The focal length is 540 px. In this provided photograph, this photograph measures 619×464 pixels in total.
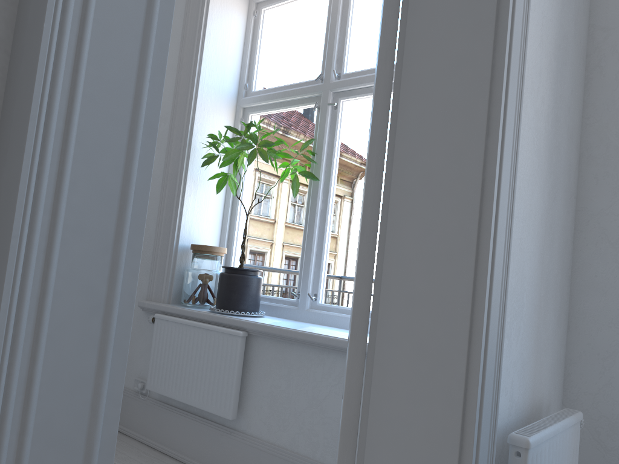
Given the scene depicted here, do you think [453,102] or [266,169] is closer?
[453,102]

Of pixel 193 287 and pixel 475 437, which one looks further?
pixel 193 287

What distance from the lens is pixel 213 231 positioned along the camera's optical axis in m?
3.14

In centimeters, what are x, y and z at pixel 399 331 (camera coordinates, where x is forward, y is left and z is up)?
(111, -19, -20)

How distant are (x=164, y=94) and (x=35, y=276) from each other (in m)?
3.04

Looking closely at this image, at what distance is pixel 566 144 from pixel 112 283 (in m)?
1.51

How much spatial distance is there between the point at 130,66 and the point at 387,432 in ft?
2.99

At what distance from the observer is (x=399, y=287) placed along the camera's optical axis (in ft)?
3.68

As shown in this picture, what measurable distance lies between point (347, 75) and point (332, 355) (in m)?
1.44

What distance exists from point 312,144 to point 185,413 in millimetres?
1544

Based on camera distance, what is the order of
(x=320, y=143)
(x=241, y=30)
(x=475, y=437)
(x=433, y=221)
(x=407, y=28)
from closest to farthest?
1. (x=475, y=437)
2. (x=433, y=221)
3. (x=407, y=28)
4. (x=320, y=143)
5. (x=241, y=30)

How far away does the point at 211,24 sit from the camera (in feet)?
10.1

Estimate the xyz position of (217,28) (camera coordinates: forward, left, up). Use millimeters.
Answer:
(3114, 532, 1211)

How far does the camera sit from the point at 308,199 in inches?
111

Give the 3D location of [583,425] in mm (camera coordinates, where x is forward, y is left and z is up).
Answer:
(1465, -747, -517)

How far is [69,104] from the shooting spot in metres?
0.38

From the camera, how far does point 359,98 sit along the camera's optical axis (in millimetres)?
2735

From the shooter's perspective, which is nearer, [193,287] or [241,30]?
[193,287]

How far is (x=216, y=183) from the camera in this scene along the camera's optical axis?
2.96m

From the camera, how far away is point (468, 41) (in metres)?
1.09

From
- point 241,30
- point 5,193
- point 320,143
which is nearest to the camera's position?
point 5,193

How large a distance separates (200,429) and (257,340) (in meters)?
0.56

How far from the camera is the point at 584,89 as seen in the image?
5.64 ft
